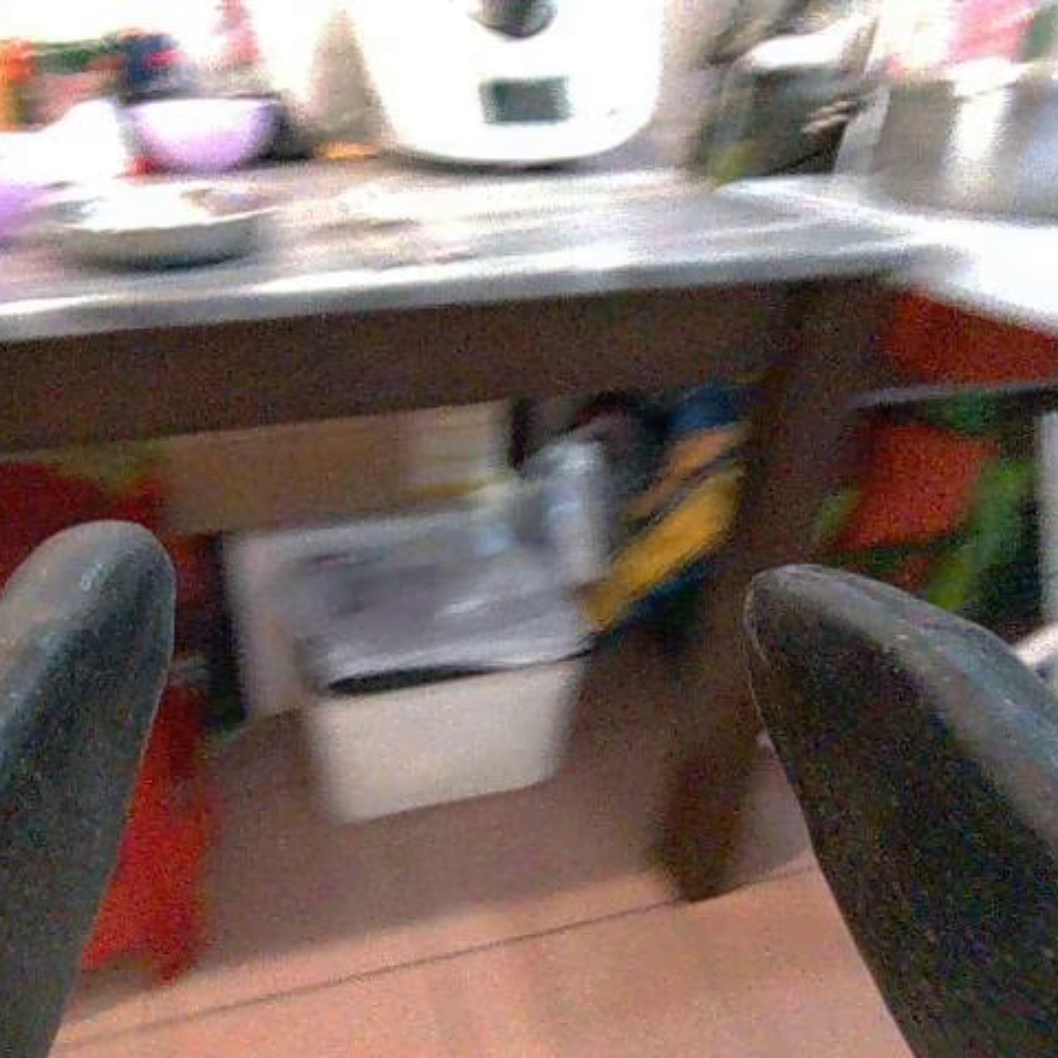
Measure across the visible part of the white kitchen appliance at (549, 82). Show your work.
Real size: about 29.5 cm
Endpoints: (371, 82), (657, 82)
Apparent size = 657 - 371 = 286 px
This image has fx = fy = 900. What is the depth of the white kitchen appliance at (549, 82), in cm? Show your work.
Distance from the camera = focal length * real size / apparent size = 900 * 29.5 / 286 = 92.8 cm
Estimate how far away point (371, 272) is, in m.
0.546
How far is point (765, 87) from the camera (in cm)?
102.5
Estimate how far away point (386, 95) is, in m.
0.885
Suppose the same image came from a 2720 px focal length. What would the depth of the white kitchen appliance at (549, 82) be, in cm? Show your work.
Distance from the camera = focal length * real size / apparent size = 2720 * 29.5 / 286 = 280.6 cm
